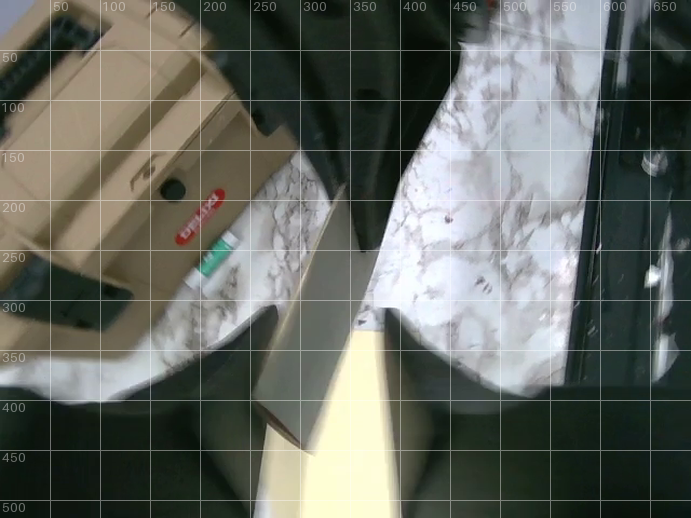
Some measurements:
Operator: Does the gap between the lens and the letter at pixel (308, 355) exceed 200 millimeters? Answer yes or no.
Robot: no
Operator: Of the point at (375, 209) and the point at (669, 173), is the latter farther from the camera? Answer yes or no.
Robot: yes
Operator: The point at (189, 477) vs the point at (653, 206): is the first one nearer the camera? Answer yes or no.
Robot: yes
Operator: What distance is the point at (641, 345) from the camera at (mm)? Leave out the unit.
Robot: 405
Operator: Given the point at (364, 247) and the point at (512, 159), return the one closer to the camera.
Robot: point at (364, 247)
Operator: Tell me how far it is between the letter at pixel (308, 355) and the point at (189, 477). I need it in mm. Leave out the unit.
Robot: 74
